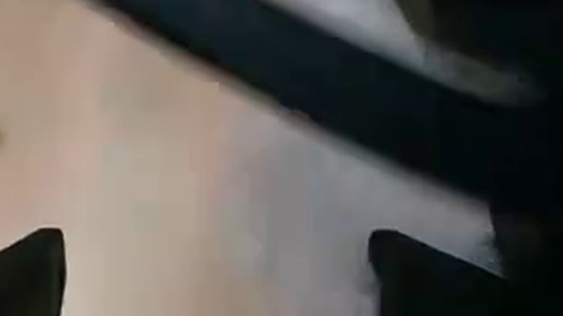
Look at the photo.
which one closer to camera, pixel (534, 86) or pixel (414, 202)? Pixel (534, 86).
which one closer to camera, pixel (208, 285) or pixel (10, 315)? Pixel (10, 315).
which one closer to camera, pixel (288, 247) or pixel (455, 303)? Pixel (455, 303).
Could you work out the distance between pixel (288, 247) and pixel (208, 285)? 3.1 centimetres.
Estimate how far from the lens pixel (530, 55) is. 6.8 centimetres.
